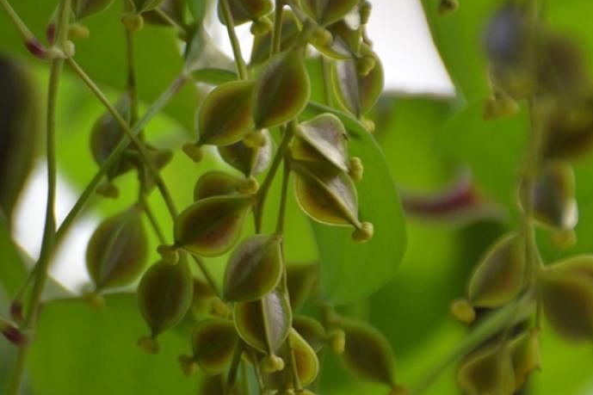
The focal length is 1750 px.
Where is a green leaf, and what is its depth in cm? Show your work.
Pixel: (386, 241)
Edge pixels: (353, 301), (373, 138)
Size in the image = sqrt((373 - 353)**2 + (301 - 138)**2) = 164 px
Actual size ~ 3.4 cm
Distance = focal length * actual size / size in the image = 1750 * 3.4 / 164 = 36.3 cm
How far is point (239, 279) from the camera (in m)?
0.304
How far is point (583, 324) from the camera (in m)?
0.327
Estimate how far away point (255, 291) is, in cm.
30.4
